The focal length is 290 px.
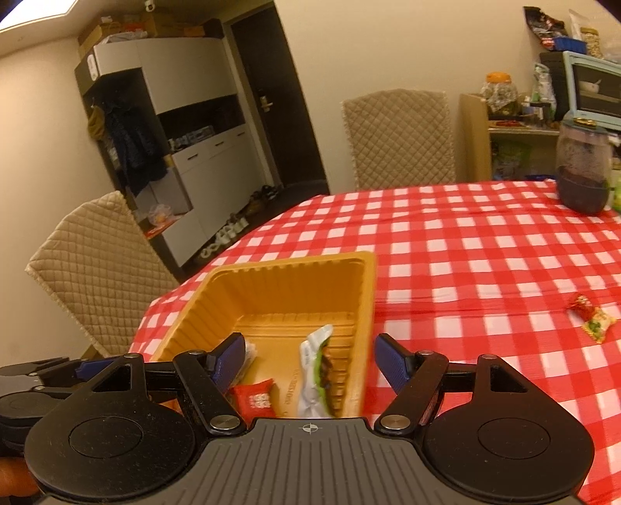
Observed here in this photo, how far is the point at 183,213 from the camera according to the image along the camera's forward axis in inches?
87.01

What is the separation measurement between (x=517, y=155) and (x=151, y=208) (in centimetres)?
255.7

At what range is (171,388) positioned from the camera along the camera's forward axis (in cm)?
8.2

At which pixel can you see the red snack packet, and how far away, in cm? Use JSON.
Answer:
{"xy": [254, 400], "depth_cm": 24.0}

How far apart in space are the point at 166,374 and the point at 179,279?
229.5 centimetres

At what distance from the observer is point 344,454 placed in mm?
47

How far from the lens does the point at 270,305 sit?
0.37 metres

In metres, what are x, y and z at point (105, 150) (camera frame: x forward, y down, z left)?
(1.723, -0.928, 1.607)

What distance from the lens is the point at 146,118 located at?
1.81m

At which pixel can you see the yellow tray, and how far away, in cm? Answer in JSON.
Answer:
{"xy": [272, 284], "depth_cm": 35.6}

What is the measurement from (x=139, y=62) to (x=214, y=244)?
1713mm

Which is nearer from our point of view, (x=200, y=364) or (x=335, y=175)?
(x=200, y=364)

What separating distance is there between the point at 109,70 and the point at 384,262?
2.28m

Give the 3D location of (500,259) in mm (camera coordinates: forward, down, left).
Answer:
(336, -12, -262)

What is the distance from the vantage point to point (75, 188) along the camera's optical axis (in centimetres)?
152.7

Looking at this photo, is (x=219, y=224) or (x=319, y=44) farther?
(x=219, y=224)

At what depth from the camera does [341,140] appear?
1.35 meters

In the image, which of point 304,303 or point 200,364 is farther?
point 304,303

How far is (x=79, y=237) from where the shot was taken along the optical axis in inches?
26.96
